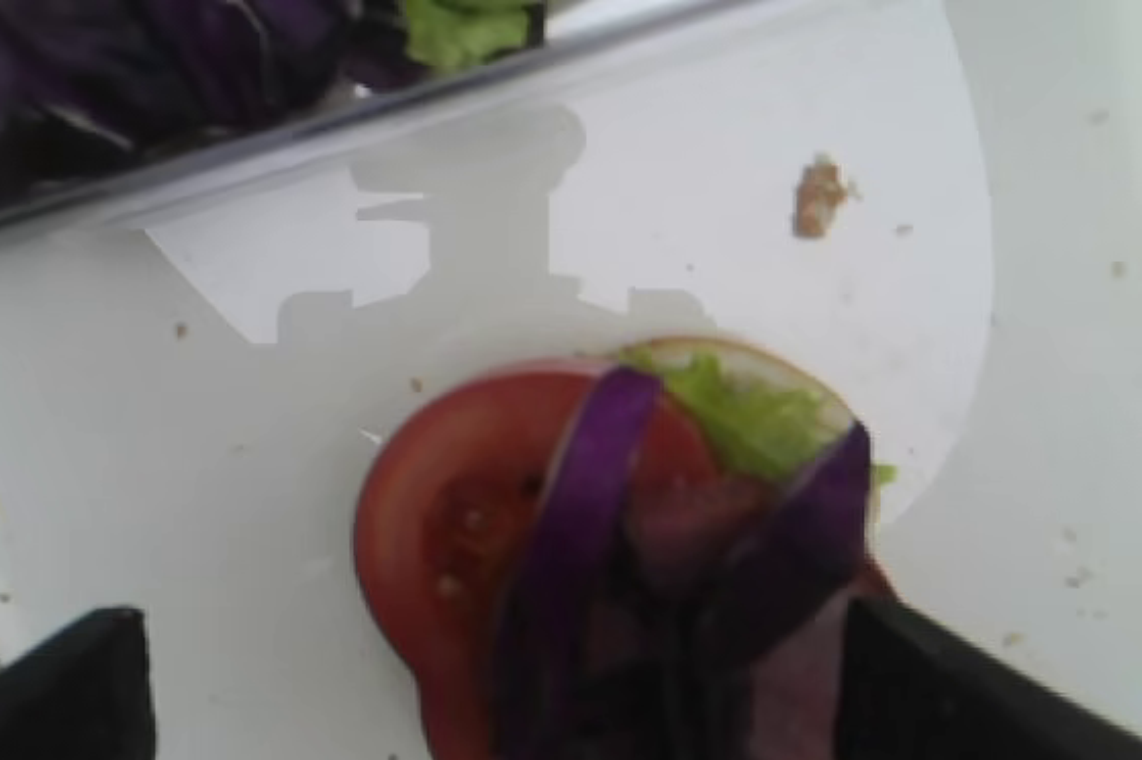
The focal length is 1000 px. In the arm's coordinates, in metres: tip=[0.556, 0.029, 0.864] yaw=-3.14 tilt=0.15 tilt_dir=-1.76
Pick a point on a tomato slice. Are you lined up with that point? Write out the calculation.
Tomato slice: at (448, 530)
Going straight down, the gripper lands at: (491, 603)
Error right in the picture ≈ -0.007 m
Error up in the picture ≈ 0.005 m
Picture right, in the arm's axes = (cos(yaw), sin(yaw)) = (cos(-3.14), sin(-3.14)) = (-1.000, -0.002)
Picture up, in the arm's axes = (-sin(yaw), cos(yaw)) = (0.002, -1.000)
Move = error right × picture right + error up × picture up = -0.007 × (-1.000, -0.002) + 0.005 × (0.002, -1.000) = (0.007, -0.005) m
Goal = tip + move = (0.556, 0.029) + (0.007, -0.005) = (0.563, 0.024) m
Distance to move = √(0.007² + (-0.005)²) = 0.009 m
Lined up (within 0.02 m)? 0.009 < 0.02, so yes
